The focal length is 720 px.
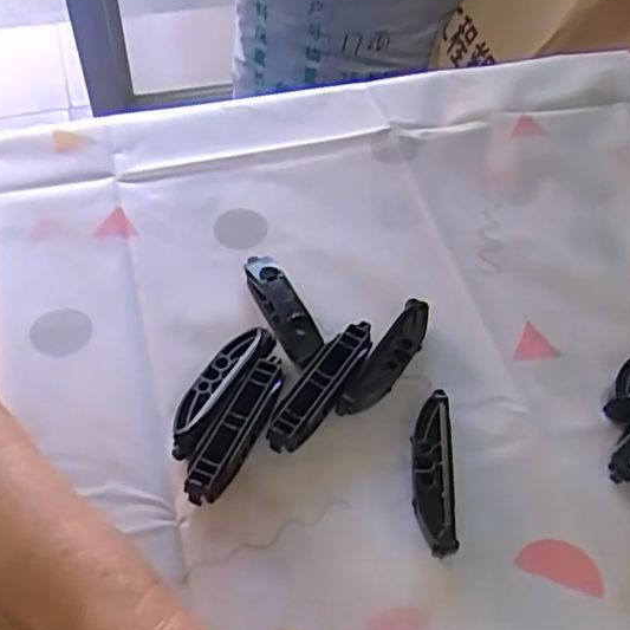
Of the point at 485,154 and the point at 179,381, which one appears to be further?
the point at 485,154

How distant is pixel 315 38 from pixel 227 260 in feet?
1.995

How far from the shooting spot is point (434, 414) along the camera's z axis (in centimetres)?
35.3

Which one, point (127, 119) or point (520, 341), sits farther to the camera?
point (127, 119)

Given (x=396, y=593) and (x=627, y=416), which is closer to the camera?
(x=396, y=593)

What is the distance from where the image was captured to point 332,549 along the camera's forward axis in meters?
0.325

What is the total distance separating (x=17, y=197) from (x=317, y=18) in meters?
0.616

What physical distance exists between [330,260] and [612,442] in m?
0.179

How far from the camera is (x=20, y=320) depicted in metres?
0.381

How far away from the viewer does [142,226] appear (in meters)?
0.434

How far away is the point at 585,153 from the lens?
19.01 inches

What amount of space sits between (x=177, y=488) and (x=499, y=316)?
0.199 meters

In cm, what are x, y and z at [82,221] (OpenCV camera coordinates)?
(-14.0, -5.6, 42.9)

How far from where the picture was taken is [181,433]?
1.110 feet

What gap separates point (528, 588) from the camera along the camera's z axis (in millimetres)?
322

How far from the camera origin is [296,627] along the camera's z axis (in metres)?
0.305

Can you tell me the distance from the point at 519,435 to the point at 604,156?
0.223m

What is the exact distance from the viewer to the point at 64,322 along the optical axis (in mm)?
383

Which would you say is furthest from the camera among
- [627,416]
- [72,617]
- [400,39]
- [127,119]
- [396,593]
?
[400,39]

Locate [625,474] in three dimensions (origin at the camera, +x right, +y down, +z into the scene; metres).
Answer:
(0.152, 0.078, 0.351)

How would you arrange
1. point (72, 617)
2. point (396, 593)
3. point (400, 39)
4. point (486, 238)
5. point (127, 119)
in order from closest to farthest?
point (72, 617), point (396, 593), point (486, 238), point (127, 119), point (400, 39)

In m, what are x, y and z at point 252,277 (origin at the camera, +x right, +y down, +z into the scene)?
(-0.035, -0.021, 0.398)

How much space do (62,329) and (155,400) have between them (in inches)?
2.72
